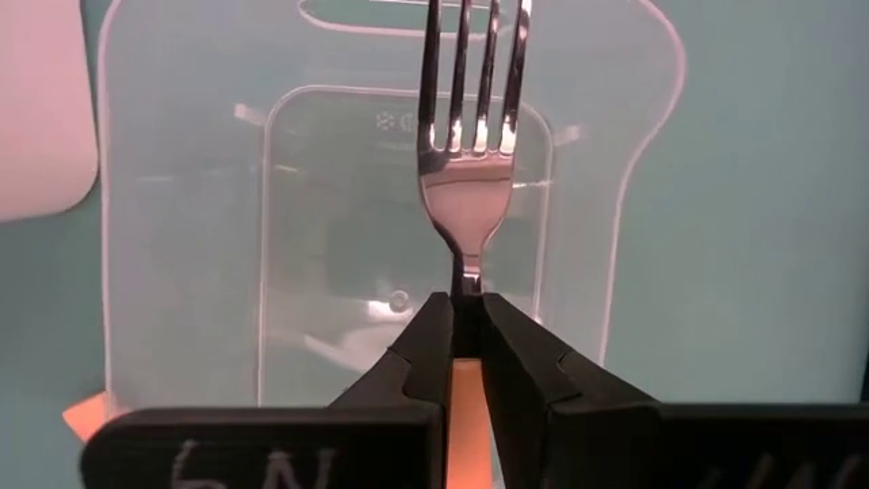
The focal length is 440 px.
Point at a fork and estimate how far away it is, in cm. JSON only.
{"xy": [466, 174], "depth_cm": 10.7}
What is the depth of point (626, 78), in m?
0.182
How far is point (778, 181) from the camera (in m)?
0.187
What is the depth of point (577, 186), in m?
0.187
